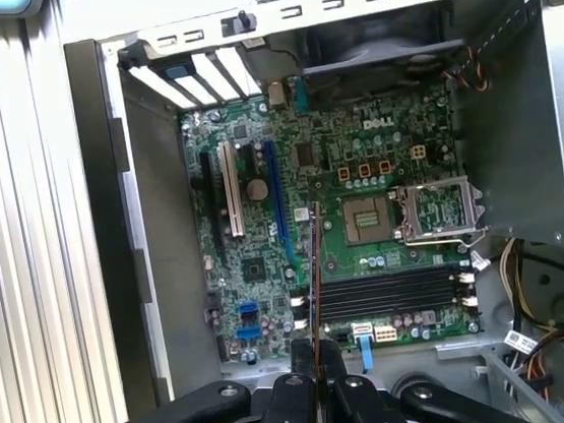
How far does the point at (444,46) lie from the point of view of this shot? Around 0.218 metres.
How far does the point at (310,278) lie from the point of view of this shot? Around 0.364 metres.
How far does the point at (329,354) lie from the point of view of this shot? Around 0.148 metres.
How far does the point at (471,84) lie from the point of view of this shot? Around 0.308 metres.
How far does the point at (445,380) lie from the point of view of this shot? Around 0.373 metres.
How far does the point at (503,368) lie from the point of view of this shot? Around 0.311 metres.
